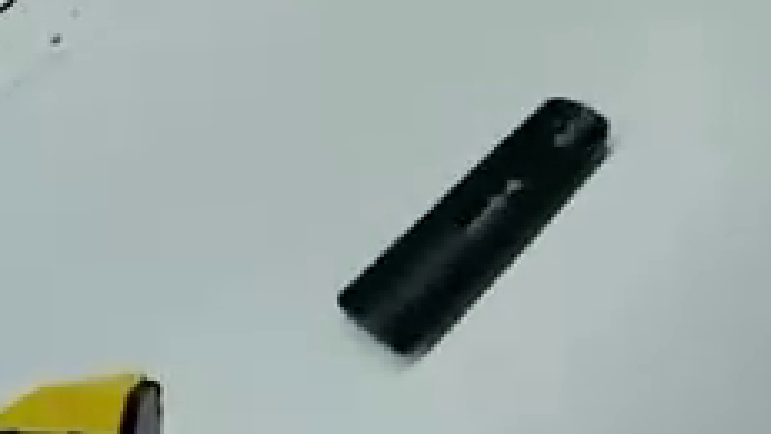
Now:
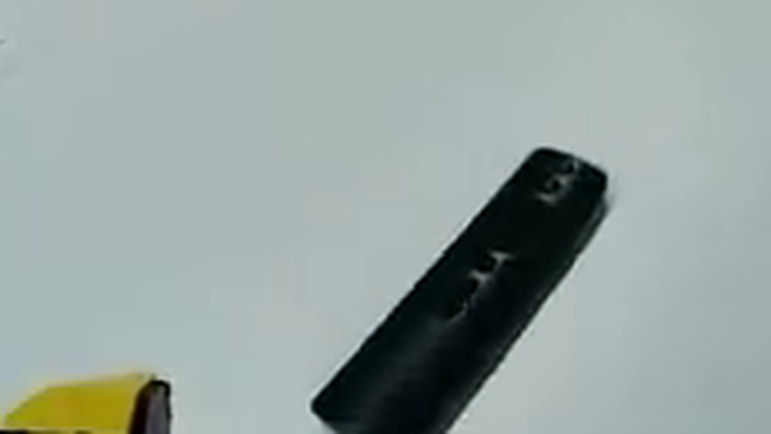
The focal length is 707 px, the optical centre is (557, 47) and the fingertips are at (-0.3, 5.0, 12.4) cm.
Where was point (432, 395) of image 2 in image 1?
[443, 292]
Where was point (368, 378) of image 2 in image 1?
[389, 276]
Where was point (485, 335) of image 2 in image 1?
[493, 246]
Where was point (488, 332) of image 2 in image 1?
[496, 243]
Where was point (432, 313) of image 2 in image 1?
[448, 225]
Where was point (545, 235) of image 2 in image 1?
[552, 169]
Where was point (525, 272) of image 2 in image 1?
[533, 197]
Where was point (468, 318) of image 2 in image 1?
[480, 232]
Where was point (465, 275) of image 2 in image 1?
[480, 197]
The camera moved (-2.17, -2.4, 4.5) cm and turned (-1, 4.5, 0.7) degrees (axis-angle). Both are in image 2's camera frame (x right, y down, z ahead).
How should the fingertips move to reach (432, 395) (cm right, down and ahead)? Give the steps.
Same point in image 1: (443, 292)
Lens distortion: too large to triangulate
Depth by eye ≈ 21.2 cm
Right of the camera ≈ -4.2 cm
Down from the camera ≈ 11.6 cm
Offset = (right, down, depth) - fingertips = (-4.2, 11.6, 21.2) - (-0.3, 5.0, 12.4) = (-3.9, 6.6, 8.8) cm
If I closed now, would that point be between the fingertips? no
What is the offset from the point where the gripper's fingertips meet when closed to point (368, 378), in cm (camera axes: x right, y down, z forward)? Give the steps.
Same point in image 1: (389, 276)
Lens distortion: too large to triangulate
Depth by eye ≈ 21.4 cm
Right of the camera ≈ -6.4 cm
Down from the camera ≈ 11.2 cm
Offset = (right, down, depth) - fingertips = (-6.4, 11.2, 21.4) - (-0.3, 5.0, 12.4) = (-6.1, 6.2, 9.0) cm
If I closed now, would that point be between the fingertips? no
